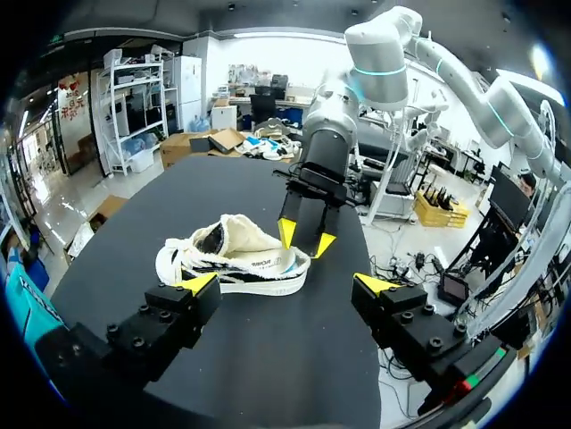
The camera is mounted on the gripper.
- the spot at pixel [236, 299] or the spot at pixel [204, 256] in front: The spot at pixel [204, 256]
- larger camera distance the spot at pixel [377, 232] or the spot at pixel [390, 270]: The spot at pixel [377, 232]
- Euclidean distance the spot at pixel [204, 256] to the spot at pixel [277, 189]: 14 inches
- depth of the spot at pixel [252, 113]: 129 inches
